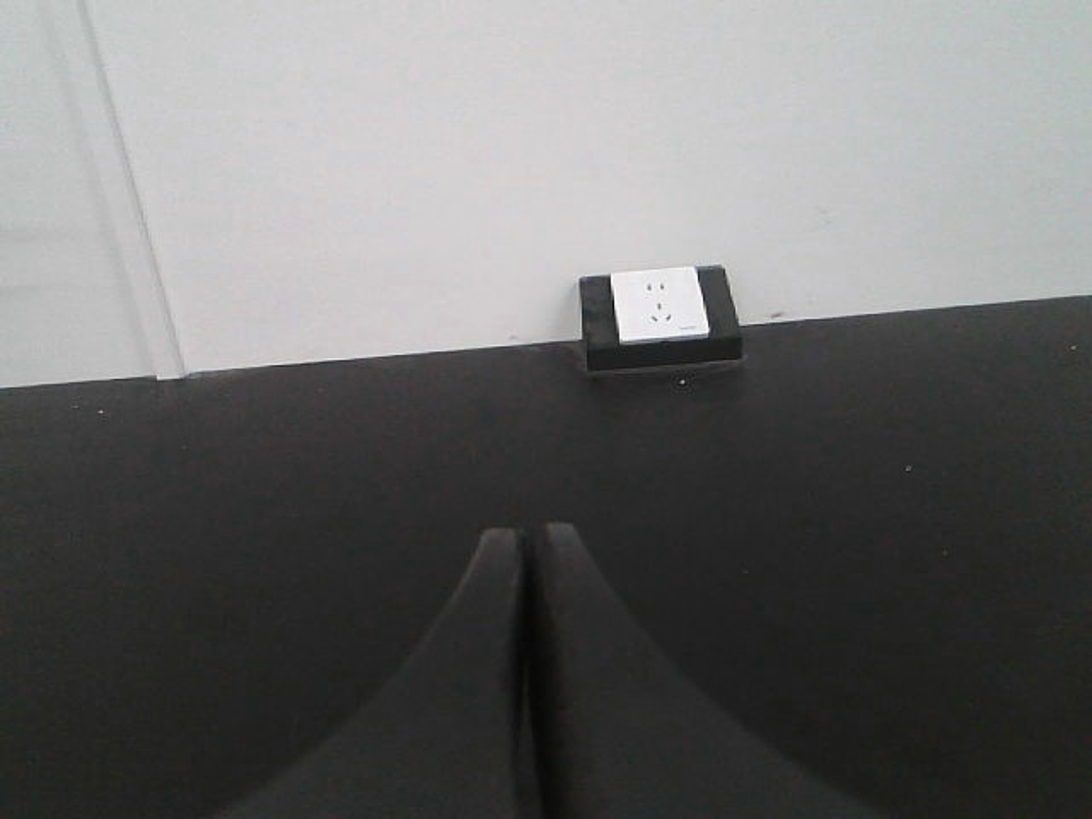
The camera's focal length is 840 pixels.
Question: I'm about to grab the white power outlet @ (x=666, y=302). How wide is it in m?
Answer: 0.083 m

